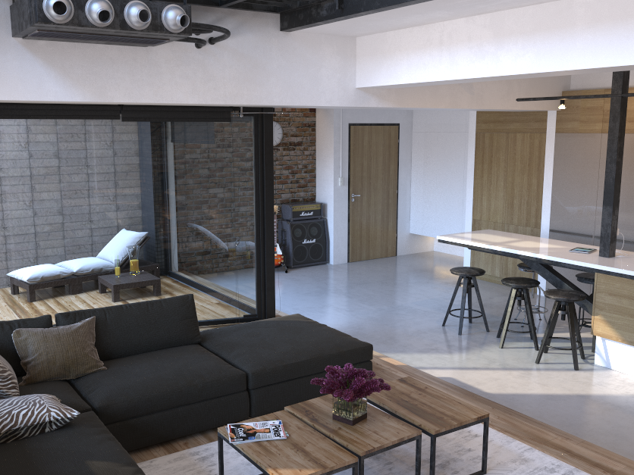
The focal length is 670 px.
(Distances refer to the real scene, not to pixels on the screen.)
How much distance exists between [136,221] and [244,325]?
66.5 inches

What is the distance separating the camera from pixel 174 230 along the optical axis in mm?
6232

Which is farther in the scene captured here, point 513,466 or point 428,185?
point 428,185

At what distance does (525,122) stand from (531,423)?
15.7 feet

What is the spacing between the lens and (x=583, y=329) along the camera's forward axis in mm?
6981

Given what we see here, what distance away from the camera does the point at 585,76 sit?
780 cm

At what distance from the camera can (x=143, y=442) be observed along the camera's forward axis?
3.86 metres

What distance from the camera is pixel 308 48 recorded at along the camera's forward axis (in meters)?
5.87

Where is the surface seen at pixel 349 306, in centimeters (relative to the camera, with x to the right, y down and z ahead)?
(38, 81, 786)

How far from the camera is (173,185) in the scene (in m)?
6.17

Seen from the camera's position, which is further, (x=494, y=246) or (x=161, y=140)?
(x=494, y=246)

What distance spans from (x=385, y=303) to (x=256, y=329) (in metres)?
3.25

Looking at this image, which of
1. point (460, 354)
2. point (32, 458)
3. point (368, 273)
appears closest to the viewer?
point (32, 458)

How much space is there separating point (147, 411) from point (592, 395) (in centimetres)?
344

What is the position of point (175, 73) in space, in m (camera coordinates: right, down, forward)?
(-1.10, -1.27, 5.21)

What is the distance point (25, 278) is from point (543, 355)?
15.5 feet

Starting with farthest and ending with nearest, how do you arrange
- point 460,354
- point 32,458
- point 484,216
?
point 484,216, point 460,354, point 32,458

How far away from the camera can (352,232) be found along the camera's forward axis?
10.4 meters

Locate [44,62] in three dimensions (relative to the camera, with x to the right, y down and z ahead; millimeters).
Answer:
(-1893, -1216, 4666)

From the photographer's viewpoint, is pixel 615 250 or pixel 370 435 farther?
pixel 615 250

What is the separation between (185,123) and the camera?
6114 mm

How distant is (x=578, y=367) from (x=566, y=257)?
96 centimetres

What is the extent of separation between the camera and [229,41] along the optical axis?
543cm
